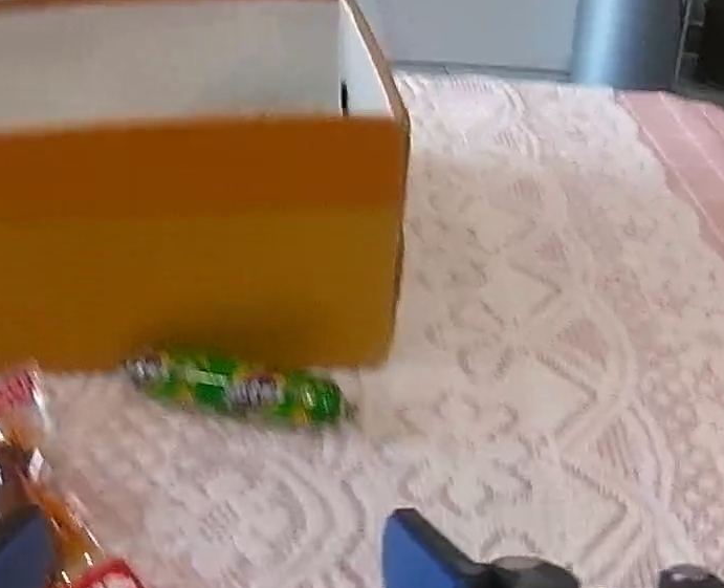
If I'm looking through this camera, how far away is the surface at [31, 462]? Roughly is fine.
Approximately 27 cm.

What's the distance from my viewpoint to the surface at [104, 512]? Roughly is fine.
Approximately 27 cm.

Give me the range from the camera to the surface at [391, 473]. Roughly is fine.
Approximately 30 cm.

dist the surface at [183, 409] to the surface at [324, 344]? Roughly is fine.
Approximately 6 cm.

